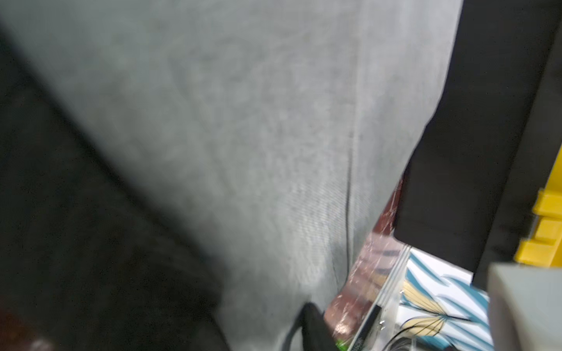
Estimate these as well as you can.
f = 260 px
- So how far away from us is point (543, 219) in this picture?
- around 29.3 cm
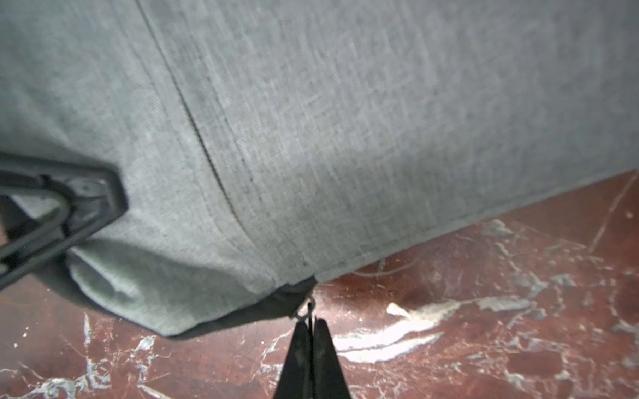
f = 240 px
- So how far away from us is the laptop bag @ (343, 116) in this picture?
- around 7.6 cm
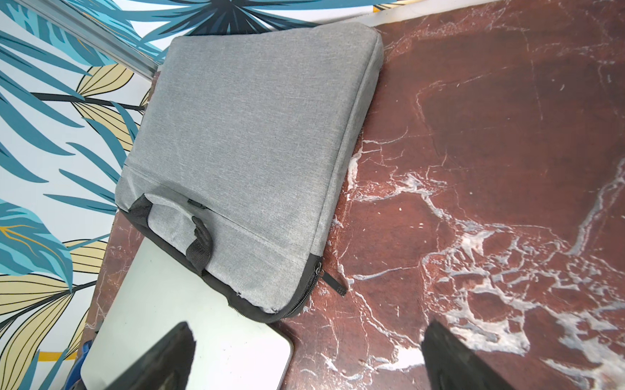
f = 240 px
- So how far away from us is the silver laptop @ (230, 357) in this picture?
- around 26.7 cm
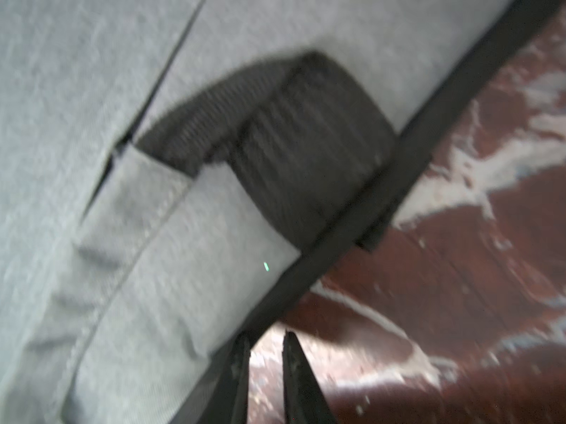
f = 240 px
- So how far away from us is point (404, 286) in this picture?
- around 10.0 cm
